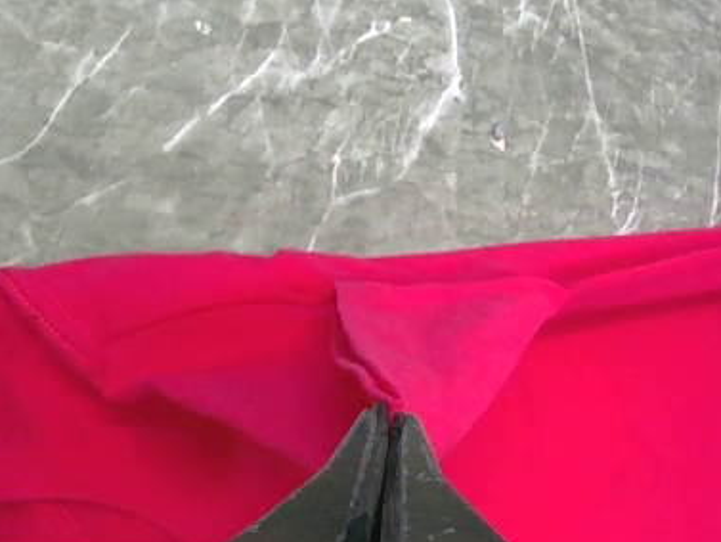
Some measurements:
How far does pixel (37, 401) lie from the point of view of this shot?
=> ~28.3 cm
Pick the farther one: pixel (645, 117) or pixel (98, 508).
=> pixel (645, 117)
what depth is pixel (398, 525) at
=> ~8.7 cm
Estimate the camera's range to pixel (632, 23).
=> ~53.4 cm
